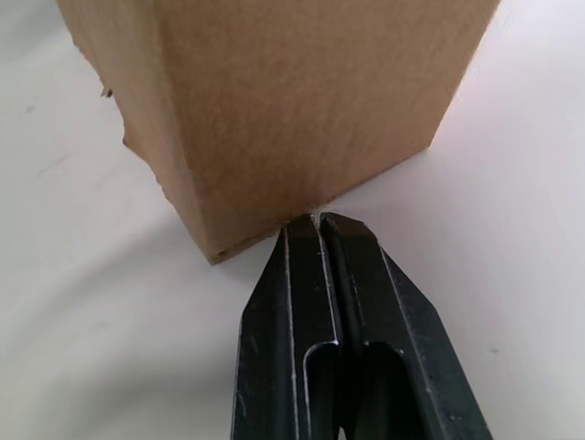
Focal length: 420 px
For this image, determine the depth of the spot at pixel 176,271. Report lengths in cm.

Maybe 9.7 cm.

What's the additional depth of the spot at pixel 56,295 compared with the spot at pixel 229,148? Report lengths in cm.

3.0 cm farther.

Quick sanity check: the spot at pixel 199,196 more than 9.5 cm out from the camera?

no

Guess how far the spot at pixel 120,354 is from the lens. Report lengths in cm.

Looks like 8.8 cm.

Work out how far the spot at pixel 404,99 is from the camera's viewpoint. Report lengths in cm.

The spot at pixel 404,99 sits about 8.4 cm away.

how far away is the spot at pixel 176,271 from the spot at pixel 404,99
Report lengths in cm.

It comes to 6.3 cm.

